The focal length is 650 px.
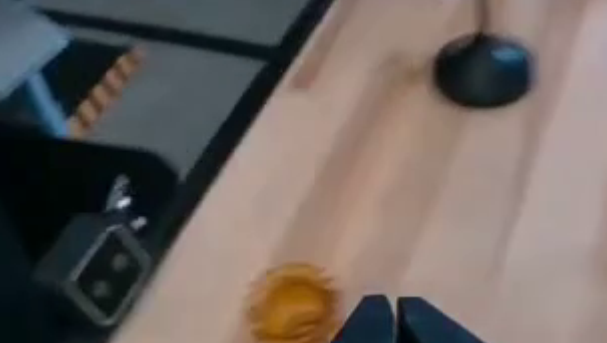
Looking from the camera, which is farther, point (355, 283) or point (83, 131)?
point (83, 131)

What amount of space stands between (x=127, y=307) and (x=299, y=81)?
0.20m

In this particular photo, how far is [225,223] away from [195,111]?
1.37 m

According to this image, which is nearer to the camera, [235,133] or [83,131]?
[235,133]

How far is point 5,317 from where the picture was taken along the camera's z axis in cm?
44.6

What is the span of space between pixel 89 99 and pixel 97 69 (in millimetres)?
127

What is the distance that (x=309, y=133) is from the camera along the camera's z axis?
0.44 m

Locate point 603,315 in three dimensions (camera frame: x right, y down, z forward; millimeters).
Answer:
(151, 72, 314)

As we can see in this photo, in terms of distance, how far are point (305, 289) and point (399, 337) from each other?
0.17 metres

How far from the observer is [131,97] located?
1825mm

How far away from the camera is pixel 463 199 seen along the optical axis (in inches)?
14.88

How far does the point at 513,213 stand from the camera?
1.196 ft

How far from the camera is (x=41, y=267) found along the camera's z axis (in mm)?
337

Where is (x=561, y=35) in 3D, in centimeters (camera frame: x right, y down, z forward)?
(18.1, -9.5, 45.4)

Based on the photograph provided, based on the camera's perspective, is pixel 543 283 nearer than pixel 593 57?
Yes

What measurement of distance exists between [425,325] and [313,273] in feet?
0.56

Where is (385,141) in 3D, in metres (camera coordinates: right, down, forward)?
(0.053, -0.019, 0.421)

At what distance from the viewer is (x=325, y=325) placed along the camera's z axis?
25.6 cm

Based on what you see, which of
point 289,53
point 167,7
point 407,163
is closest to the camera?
point 407,163

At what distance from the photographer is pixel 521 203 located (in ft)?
1.21

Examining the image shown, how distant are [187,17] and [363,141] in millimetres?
1705

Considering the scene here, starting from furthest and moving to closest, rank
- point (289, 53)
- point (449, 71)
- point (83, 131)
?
point (83, 131), point (289, 53), point (449, 71)

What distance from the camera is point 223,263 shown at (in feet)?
1.25
